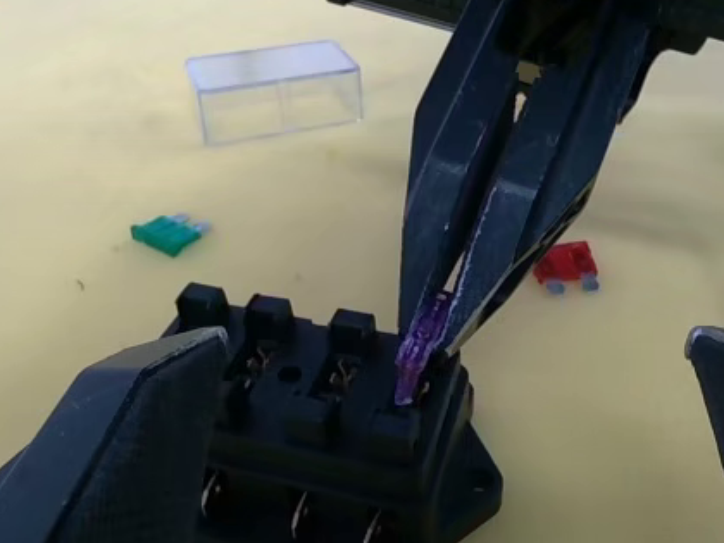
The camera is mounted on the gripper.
In this photo, does the fuse box at (335, 462) lie less than 6 cm from the point the shot was taken from? -> no
Does the camera see pixel (288, 64) at a greater distance than pixel (187, 502)? -> yes
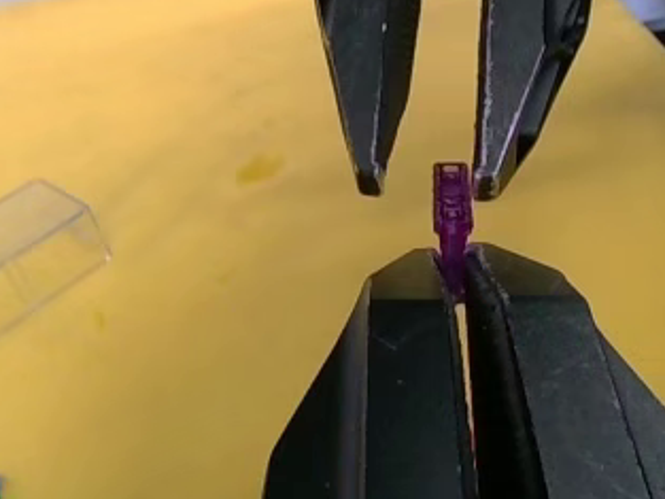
In this photo, does the greyish-purple fuse at (447, 207) lie less than 5.2 cm from the point the shot was taken from? -> no
Does the camera see pixel (304, 181) at a greater distance than pixel (328, 376)? -> yes
